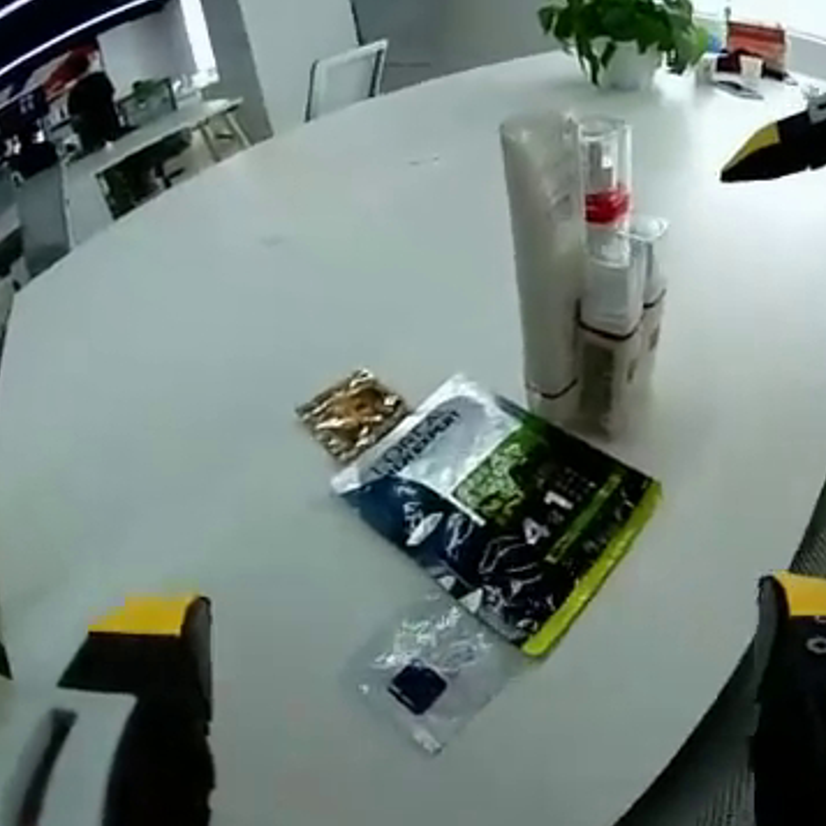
Edge to edge, the gold packet spans 0.062 m.
Checking the white bench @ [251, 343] against the tall white tube, the farther from the camera turns out to be the white bench.
The straight-line distance between the tall white tube @ [540, 251] and the gold packet @ [350, 413] is 0.183 m.
For the potted plant versus the gold packet, closer to the camera is the gold packet.
Along the camera's viewing axis, the green-and-black sachet is 0.258 m out.
